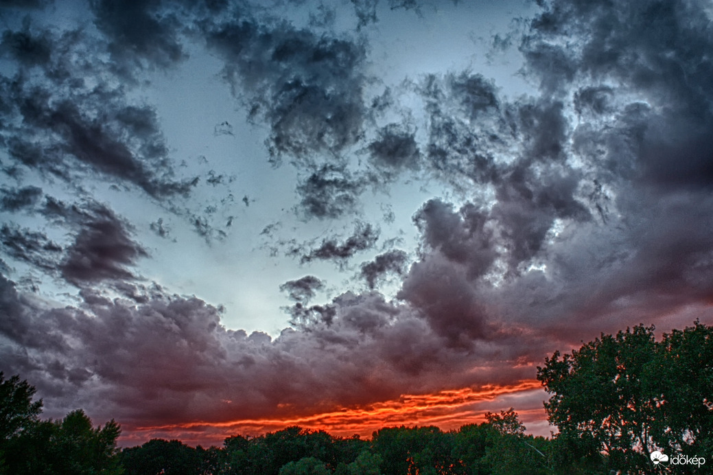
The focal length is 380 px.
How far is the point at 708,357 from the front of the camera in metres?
29.7

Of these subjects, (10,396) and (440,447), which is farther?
(440,447)

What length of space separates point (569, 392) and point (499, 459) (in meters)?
13.1

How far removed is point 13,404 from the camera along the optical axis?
4300 centimetres

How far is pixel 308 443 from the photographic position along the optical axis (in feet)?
224

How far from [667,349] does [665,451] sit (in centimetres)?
829

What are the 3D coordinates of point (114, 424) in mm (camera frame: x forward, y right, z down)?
(55812, -35622, 27498)

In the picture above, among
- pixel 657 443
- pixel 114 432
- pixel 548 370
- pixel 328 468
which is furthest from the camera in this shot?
pixel 328 468

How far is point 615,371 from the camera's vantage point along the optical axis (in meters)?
34.6

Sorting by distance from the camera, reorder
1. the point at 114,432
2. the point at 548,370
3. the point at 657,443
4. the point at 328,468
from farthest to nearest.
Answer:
1. the point at 328,468
2. the point at 114,432
3. the point at 548,370
4. the point at 657,443

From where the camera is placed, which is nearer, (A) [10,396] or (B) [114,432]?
(A) [10,396]

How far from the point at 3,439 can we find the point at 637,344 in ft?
213

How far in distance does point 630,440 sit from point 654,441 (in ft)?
6.52

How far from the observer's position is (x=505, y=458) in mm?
40844

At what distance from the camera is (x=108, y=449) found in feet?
178

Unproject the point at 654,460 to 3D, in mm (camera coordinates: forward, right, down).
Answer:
(30688, 24080, 18005)

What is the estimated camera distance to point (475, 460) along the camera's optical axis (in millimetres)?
63438

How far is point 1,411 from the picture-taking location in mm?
42031

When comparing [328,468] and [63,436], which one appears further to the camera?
[328,468]

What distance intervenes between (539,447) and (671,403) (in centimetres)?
3027

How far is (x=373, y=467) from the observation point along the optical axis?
58.0 metres

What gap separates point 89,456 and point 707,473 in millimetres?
64207

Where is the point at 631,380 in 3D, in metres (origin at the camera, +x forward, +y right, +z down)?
(33.38, 24.20, 12.58)
